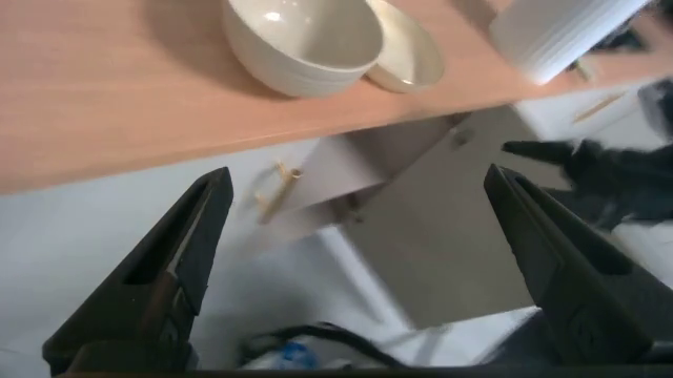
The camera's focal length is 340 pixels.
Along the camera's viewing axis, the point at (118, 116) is 8 in out.
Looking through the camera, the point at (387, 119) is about 13 in away.
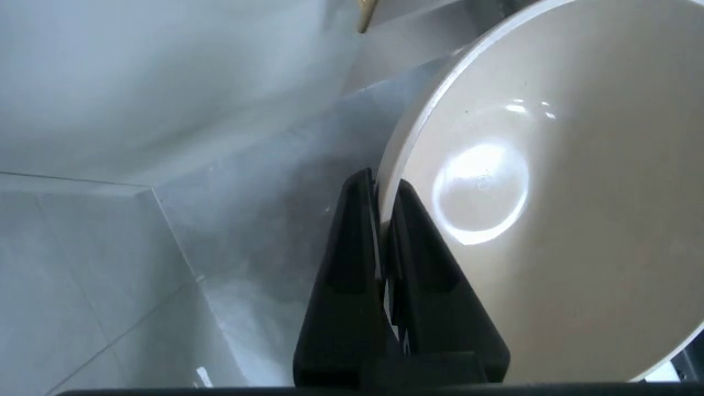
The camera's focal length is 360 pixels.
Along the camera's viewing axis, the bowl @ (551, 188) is 8 in out.
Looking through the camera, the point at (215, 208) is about 31 in away.
